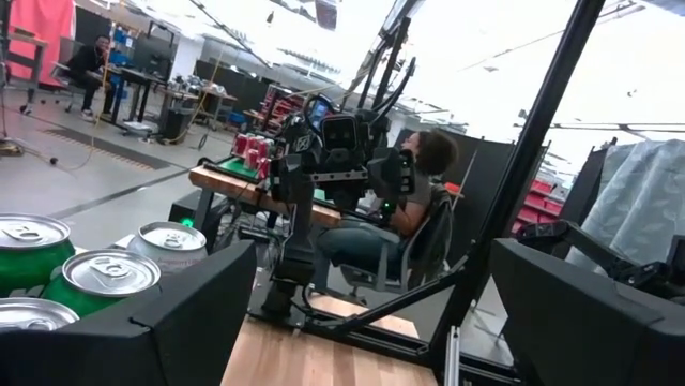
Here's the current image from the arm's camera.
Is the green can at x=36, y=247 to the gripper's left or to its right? Left.
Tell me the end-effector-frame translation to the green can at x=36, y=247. 0.205 m to the left, then 0.049 m down, then 0.095 m forward.
